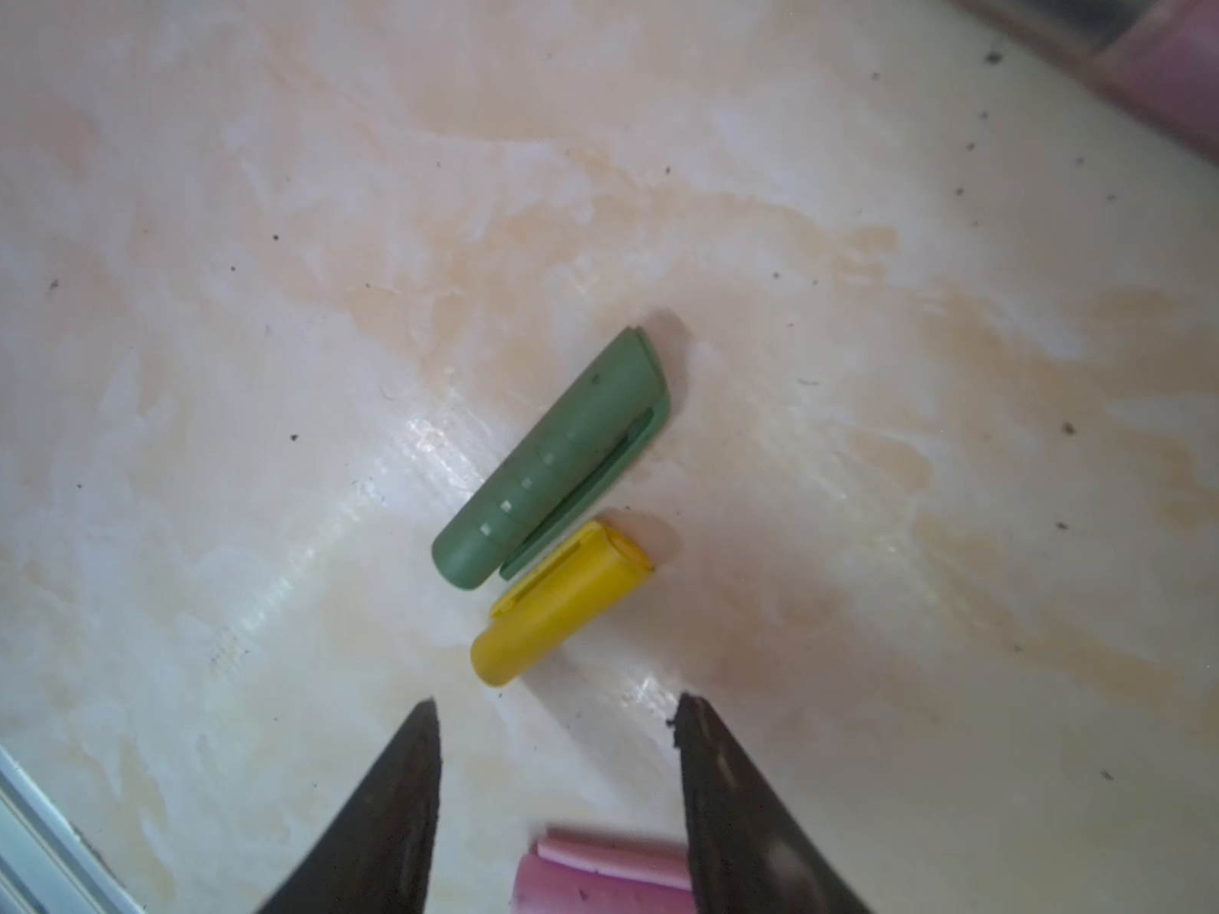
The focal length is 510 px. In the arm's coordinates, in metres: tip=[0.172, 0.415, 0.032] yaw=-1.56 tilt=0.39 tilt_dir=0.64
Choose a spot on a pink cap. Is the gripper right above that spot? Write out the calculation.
Pink cap: pixel (596, 885)
Spot straight below the gripper: (572, 669)
Error right in the image ~ 0.007 m
Error up in the image ~ -0.043 m
Image right, in the arm's axes = (cos(yaw), sin(yaw)) = (cos(-1.56), sin(-1.56)) = (0.011, -1.000)
Image up, in the arm's axes = (-sin(yaw), cos(yaw)) = (1.000, 0.011)
Move = error right * image right + error up * image up = 0.007 * (0.011, -1.000) + (-0.043) * (1.000, 0.011) = (-0.043, -0.007) m
New position = tip + move = (0.172, 0.415) + (-0.043, -0.007) = (0.129, 0.408) m
Distance to move = sqrt((-0.043)**2 + (-0.007)**2) = 0.044 m
Lined up (within 0.02 m)? 0.044 >= 0.02, so no
